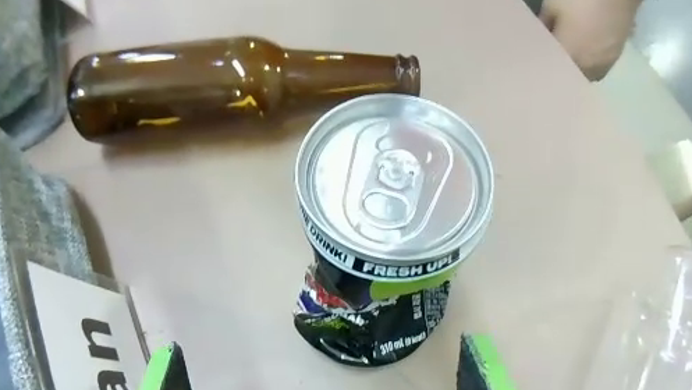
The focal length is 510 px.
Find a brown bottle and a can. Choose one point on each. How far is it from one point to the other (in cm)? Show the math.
Brown bottle: pixel (160, 88), depth: about 25.5 cm
Can: pixel (393, 169), depth: about 13.4 cm
Difference in the image plane: about 11.6 cm
Depth difference = 25.5 - 13.4 = 12.1 cm
Total distance = sqrt(difference in the image plane^2 + depth difference^2) = sqrt(11.6^2 + 12.1^2) = 16.8 cm
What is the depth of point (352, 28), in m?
0.318
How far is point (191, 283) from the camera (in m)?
0.260
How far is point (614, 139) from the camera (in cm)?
27.0
